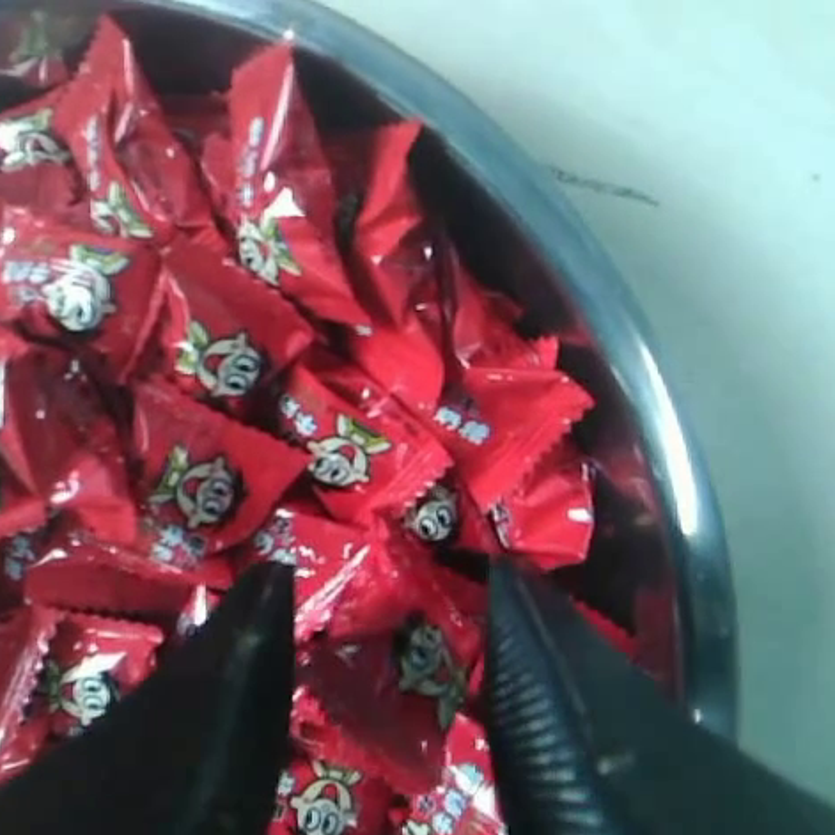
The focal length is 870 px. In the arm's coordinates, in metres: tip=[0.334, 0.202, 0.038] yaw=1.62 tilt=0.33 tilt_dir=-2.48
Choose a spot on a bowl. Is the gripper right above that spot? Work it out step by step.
Bowl: pixel (656, 568)
Spot straight below the gripper: (427, 553)
Offset right in the picture ≈ 0.037 m
Offset up in the picture ≈ 0.004 m
Picture right, in the arm's axes = (cos(yaw), sin(yaw)) = (cos(1.62), sin(1.62)) = (-0.049, 0.999)
Picture up, in the arm's axes = (-sin(yaw), cos(yaw)) = (-0.999, -0.049)
Move = offset right * picture right + offset up * picture up = 0.037 * (-0.049, 0.999) + 0.004 * (-0.999, -0.049) = (-0.006, 0.037) m
Goal = tip + move = (0.334, 0.202) + (-0.006, 0.037) = (0.328, 0.239) m
Length of the move = sqrt((-0.006)^2 + 0.037^2) = 0.037 m
Lined up (within 0.02 m)? 0.037 >= 0.02, so no
